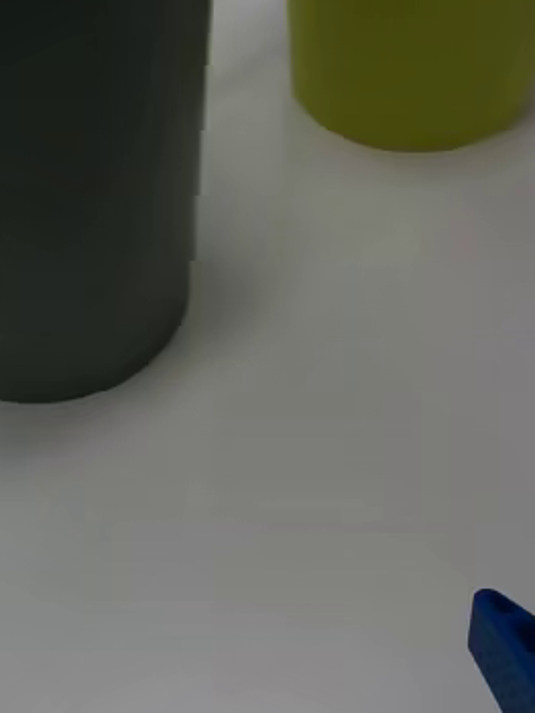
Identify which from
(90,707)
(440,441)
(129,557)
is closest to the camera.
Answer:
(90,707)

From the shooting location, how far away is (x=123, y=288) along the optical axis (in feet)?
1.161

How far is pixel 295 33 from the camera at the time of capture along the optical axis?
0.518 m

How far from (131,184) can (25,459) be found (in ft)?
0.492

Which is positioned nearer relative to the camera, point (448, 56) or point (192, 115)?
point (192, 115)

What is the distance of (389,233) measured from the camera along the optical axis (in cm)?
47.9

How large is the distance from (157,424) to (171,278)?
7.2cm

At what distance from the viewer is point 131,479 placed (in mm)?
374

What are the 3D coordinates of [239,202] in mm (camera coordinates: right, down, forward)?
(-18, -93, 492)

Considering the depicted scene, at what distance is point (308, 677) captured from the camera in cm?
32.3

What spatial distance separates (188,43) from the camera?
292mm

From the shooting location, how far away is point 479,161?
1.703ft

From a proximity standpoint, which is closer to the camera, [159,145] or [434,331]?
[159,145]

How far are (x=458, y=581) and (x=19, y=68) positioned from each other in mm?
267

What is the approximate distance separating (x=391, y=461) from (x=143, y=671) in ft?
0.494

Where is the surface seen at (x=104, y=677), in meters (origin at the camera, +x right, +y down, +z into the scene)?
(-0.067, 0.132, 0.318)

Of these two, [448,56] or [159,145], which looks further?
[448,56]

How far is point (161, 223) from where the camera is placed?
0.347m

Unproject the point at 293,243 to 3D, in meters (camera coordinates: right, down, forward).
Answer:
(0.015, -0.065, 0.473)

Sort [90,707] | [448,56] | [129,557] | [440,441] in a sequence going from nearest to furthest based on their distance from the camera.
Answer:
[90,707] → [129,557] → [440,441] → [448,56]

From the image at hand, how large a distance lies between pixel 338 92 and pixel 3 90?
1.002 ft

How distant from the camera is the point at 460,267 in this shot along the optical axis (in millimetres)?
464

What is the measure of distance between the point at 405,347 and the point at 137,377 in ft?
0.462
